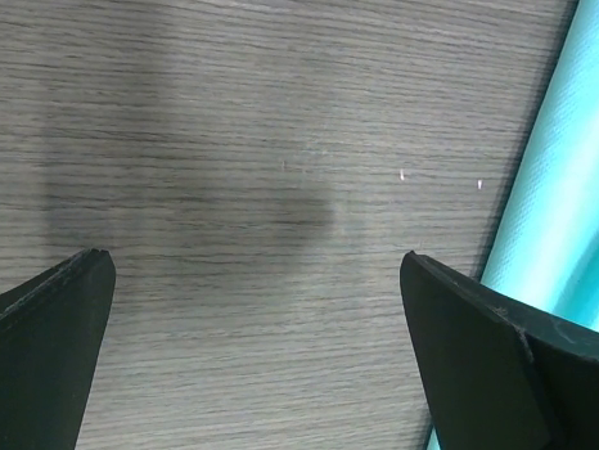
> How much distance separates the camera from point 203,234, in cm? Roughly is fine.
16 centimetres.
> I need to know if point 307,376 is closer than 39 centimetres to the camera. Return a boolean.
True
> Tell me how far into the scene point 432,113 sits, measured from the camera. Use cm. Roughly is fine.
18 centimetres.
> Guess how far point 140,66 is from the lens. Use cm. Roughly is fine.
14 centimetres.
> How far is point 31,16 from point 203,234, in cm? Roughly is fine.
8 centimetres.
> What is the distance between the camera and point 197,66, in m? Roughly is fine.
0.15 metres.
